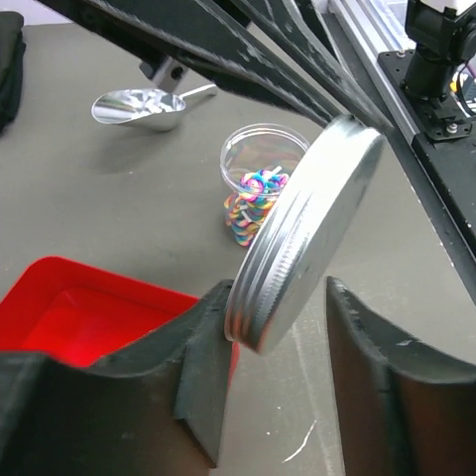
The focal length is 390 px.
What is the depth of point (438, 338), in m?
0.36
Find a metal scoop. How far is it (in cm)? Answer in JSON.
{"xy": [156, 109], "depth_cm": 46.1}
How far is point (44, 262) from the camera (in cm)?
32.2
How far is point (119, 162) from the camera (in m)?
0.46
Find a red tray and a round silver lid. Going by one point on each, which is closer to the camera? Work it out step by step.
Red tray: pixel (71, 311), depth ≈ 35.4 cm
Round silver lid: pixel (295, 245), depth ≈ 11.0 cm
Compare the depths: 11.0 < 35.4
Closer: round silver lid
